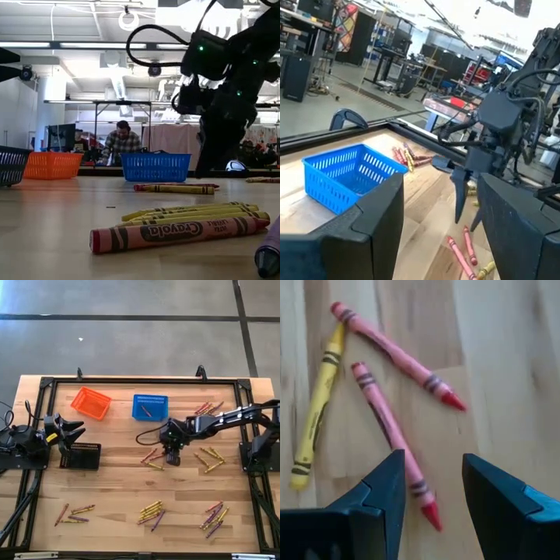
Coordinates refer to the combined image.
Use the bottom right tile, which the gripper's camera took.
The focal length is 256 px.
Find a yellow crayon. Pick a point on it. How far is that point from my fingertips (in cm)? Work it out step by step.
Where the fingertips would meet: pixel (441, 462), depth: about 10.9 cm
Yellow crayon: pixel (317, 418), depth: about 13.6 cm
Ahead = object depth - fingertip depth = 13.6 - 10.9 = 2.7 cm
Right of the fingertips: about -6.3 cm
Down from the fingertips: about -1.9 cm
Straight-line distance = sqrt(ahead^2 + right^2 + down^2) = sqrt(2.7^2 + (-6.3)^2 + (-1.9)^2) = 7.1 cm
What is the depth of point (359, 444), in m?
0.136
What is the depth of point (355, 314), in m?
0.141
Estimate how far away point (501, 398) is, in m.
0.127
